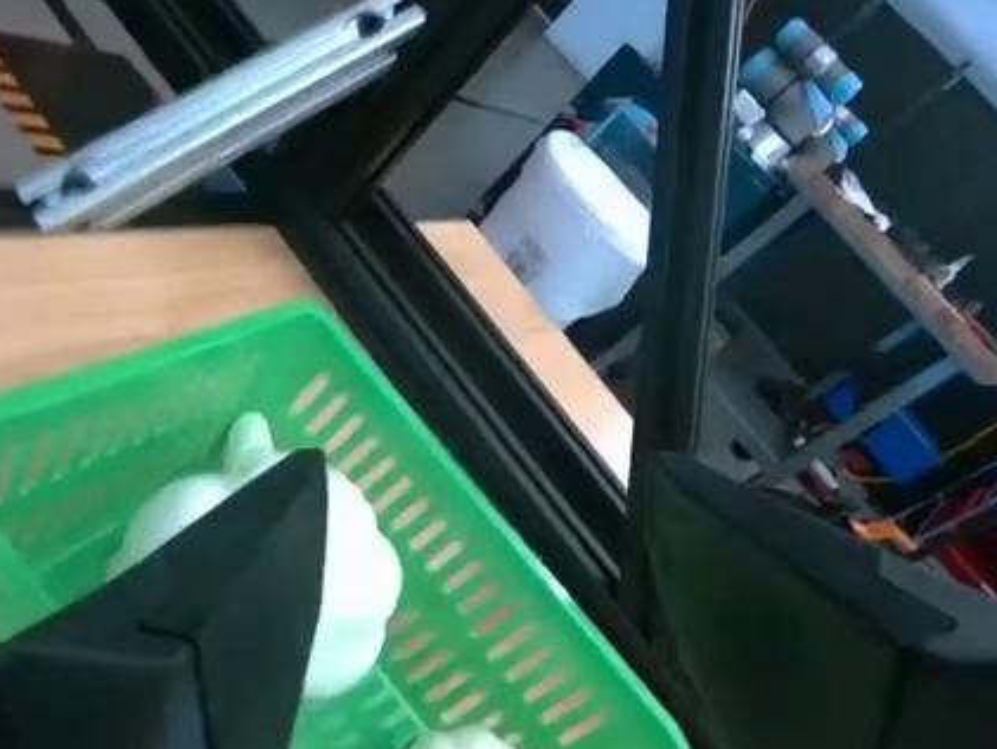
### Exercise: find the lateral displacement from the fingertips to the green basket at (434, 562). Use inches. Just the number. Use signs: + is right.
-0.2

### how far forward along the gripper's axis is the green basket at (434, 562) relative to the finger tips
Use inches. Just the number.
2.9

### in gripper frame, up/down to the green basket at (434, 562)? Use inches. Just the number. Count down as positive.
2.7

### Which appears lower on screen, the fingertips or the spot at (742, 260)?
the fingertips

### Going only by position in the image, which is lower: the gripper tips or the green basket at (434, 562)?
the green basket at (434, 562)

